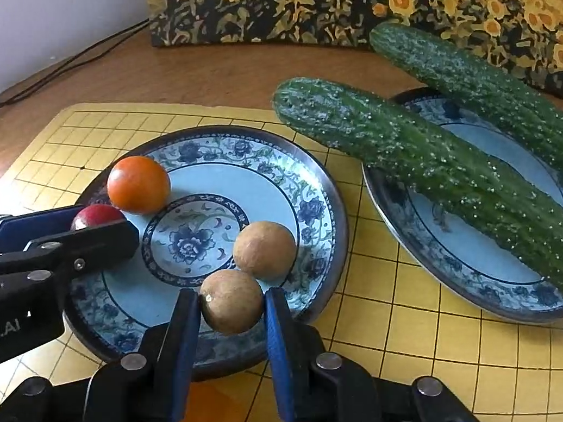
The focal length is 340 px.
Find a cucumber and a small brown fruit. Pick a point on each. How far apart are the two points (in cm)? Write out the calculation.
Cucumber: at (465, 183), depth ≈ 11.1 cm
Small brown fruit: at (231, 301), depth ≈ 11.0 cm
Offset across the image ≈ 10.3 cm
Depth offset = 11.1 − 11.0 = 0.1 cm
Distance = √(offset across the image² + depth offset²) = √(10.3² + 0.1²) = 10.3 cm
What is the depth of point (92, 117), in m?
0.274
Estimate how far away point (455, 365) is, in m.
0.110
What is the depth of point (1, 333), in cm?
6.4
